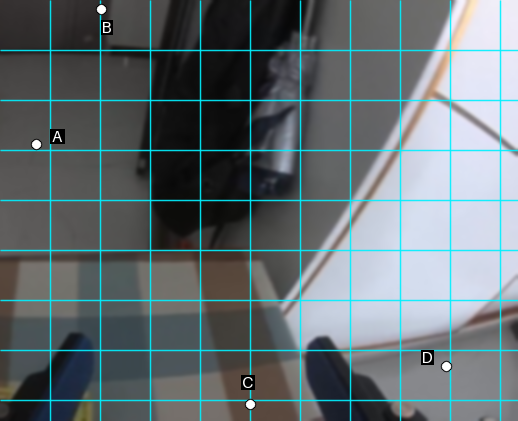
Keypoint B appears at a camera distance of 73.1in.
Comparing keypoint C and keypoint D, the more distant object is keypoint D.
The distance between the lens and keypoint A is 43.3in.
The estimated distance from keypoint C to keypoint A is 49.5in.
